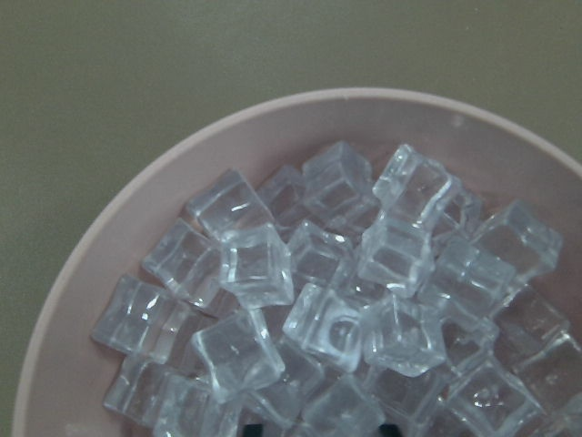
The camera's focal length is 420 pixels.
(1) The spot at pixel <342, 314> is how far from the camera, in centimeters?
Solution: about 15.3 centimeters
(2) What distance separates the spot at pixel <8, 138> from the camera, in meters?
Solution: about 0.235 meters
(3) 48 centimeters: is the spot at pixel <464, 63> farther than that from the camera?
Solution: no
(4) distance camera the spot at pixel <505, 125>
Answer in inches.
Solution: about 5.2 inches
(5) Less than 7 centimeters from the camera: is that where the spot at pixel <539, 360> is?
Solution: no
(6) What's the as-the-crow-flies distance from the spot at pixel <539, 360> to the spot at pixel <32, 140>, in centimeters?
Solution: about 26.4 centimeters
